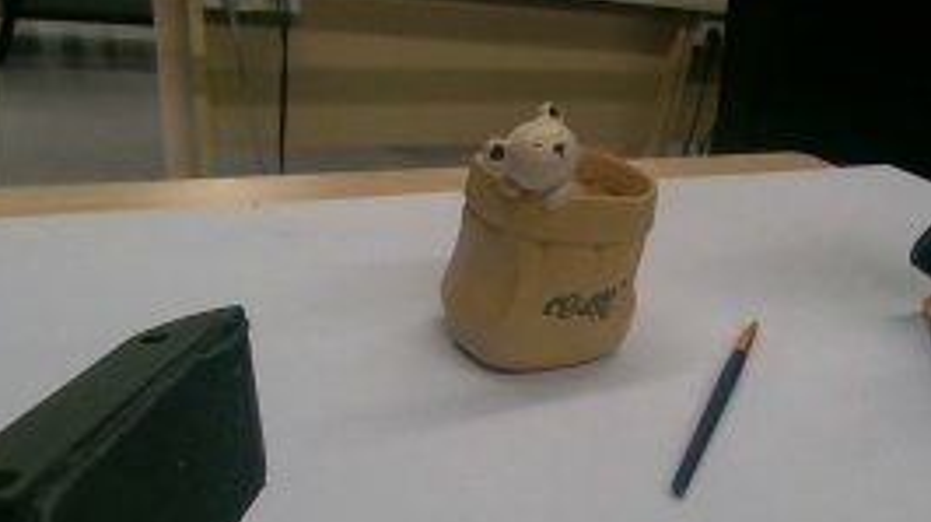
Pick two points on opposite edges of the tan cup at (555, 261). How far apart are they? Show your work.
True size ~ 7.5 cm
Edges: (458, 241), (636, 279)
Size in the image = sqrt((636 - 458)**2 + (279 - 241)**2) = 182 px
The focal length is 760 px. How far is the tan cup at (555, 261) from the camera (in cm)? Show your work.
Distance from the camera = focal length * true size / size in the image = 760 * 7.5 / 182 = 31.3 cm
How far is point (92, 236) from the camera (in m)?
0.363
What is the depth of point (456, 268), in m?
0.314
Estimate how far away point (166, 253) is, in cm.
36.0
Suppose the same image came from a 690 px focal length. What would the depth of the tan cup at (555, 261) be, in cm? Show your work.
Distance from the camera = focal length * true size / size in the image = 690 * 7.5 / 182 = 28.4 cm
